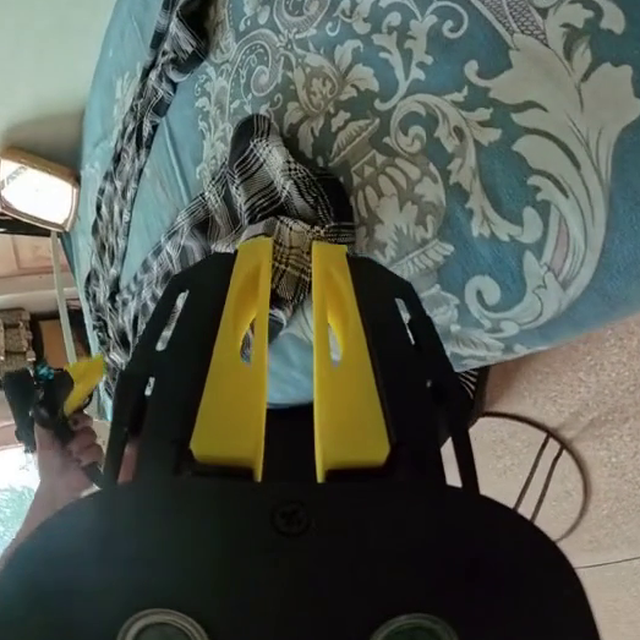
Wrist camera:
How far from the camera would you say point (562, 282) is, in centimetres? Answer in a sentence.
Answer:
From where the picture was taken, point (562, 282) is about 13.1 centimetres away.
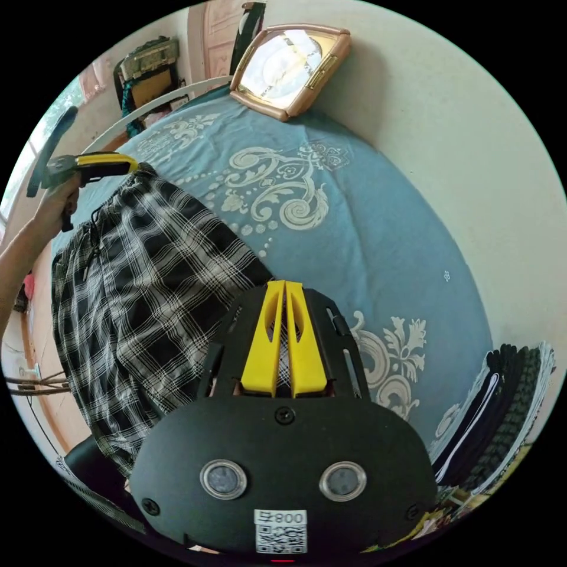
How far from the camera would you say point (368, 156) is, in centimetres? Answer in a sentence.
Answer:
From where the picture was taken, point (368, 156) is about 29.4 centimetres away.
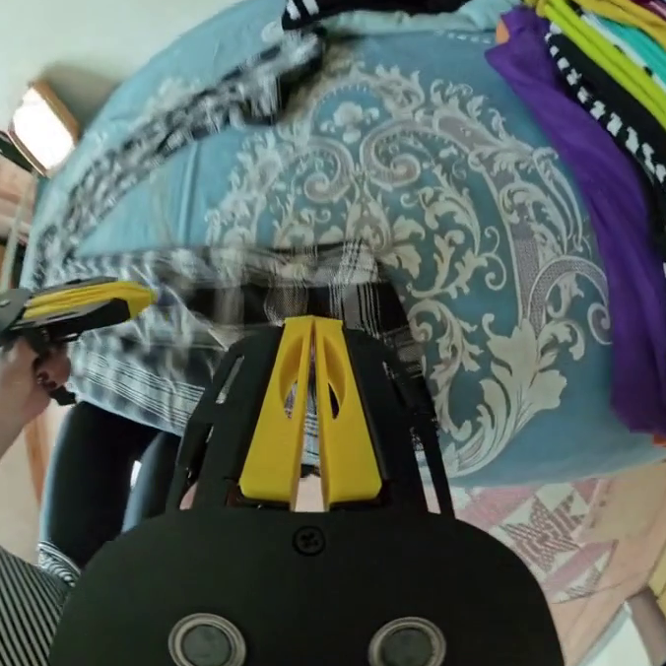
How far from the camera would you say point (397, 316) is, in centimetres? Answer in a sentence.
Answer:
From where the picture was taken, point (397, 316) is about 19.5 centimetres away.
